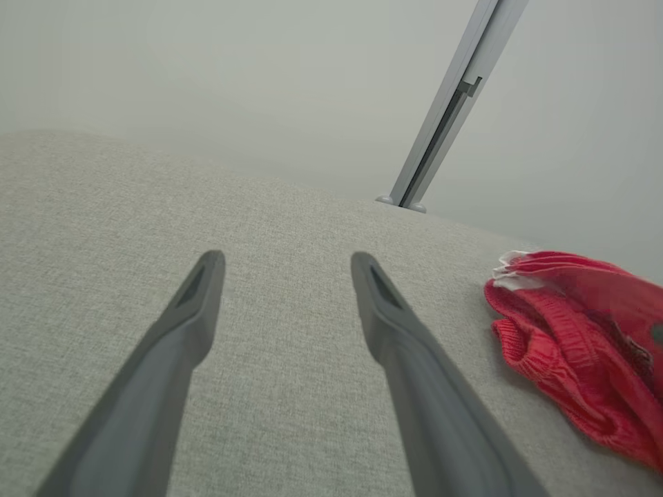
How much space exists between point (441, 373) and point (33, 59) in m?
0.836

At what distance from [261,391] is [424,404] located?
0.465ft

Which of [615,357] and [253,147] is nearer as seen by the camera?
[615,357]

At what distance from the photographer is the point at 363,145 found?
667 mm

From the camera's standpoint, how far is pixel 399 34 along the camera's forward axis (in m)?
0.553

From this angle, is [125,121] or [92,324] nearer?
[92,324]

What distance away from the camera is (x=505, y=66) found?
59.2 cm

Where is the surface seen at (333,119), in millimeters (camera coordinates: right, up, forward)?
(5, 246, 633)

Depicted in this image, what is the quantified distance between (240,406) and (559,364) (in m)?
0.194

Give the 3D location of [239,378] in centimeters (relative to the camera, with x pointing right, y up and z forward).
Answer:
(-5.1, -7.3, 18.7)

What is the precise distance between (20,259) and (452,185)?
2.341 feet

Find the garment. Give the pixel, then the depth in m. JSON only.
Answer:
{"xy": [583, 331], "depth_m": 0.232}

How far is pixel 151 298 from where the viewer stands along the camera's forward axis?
21.0 centimetres

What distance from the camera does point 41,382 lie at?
15.4cm

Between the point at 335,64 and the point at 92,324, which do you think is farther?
the point at 335,64

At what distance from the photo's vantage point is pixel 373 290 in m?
0.087

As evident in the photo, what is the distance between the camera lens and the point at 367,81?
596mm

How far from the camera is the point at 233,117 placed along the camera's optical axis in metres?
0.625
